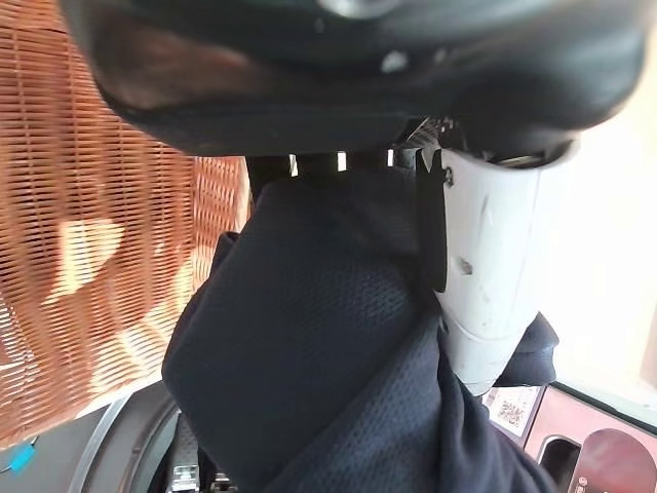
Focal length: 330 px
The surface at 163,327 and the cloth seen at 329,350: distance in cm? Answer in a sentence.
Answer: Between the surface at 163,327 and the cloth seen at 329,350, the distance is 36.8 cm.
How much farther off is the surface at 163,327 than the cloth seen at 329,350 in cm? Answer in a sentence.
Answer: Along the optical axis, the surface at 163,327 is offset behind the cloth seen at 329,350 by 30.7 cm.
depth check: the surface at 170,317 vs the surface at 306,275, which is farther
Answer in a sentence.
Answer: Comparing the surface at 306,275 and the surface at 170,317, the more distant object is the surface at 170,317.
